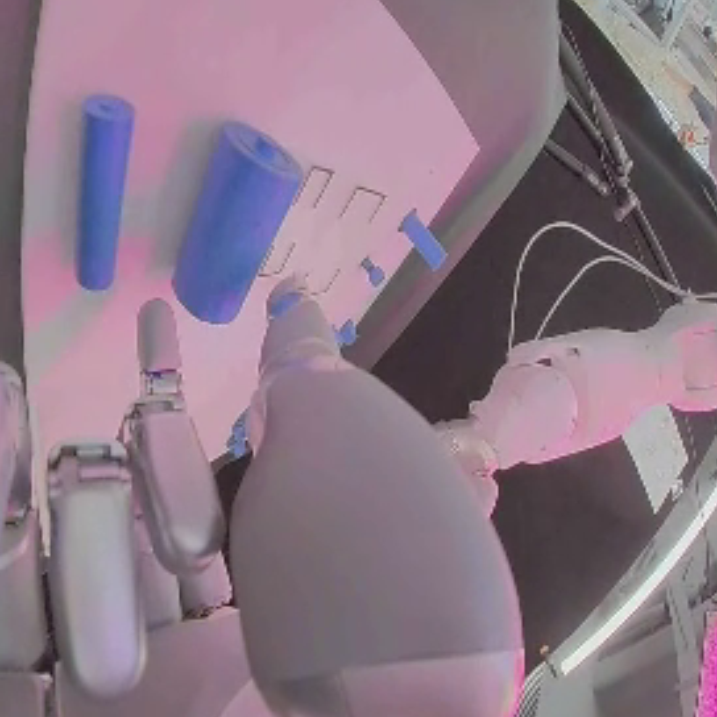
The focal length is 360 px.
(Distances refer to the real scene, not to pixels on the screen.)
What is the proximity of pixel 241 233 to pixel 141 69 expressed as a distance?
0.175 ft

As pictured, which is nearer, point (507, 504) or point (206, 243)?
point (206, 243)

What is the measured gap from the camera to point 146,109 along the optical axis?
0.084 metres

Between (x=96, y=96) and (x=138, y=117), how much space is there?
0.016 metres

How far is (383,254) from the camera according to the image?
0.335 m

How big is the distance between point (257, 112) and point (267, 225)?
0.126 ft

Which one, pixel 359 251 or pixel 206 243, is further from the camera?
pixel 359 251

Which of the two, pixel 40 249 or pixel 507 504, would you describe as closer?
pixel 40 249

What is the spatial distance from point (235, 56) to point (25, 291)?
9.5cm

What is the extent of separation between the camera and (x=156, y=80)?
8.1 centimetres

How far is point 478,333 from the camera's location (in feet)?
2.667

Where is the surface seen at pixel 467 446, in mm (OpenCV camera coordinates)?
(129, 77, 409)

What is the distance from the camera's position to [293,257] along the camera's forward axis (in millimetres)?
188

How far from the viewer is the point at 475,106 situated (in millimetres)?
277

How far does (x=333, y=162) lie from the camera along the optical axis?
17.9 cm

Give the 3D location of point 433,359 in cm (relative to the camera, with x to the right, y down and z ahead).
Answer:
(17.9, 0.1, 86.0)

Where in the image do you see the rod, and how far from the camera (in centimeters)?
(104, 185), 7.4 centimeters

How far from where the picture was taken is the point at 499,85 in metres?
0.286
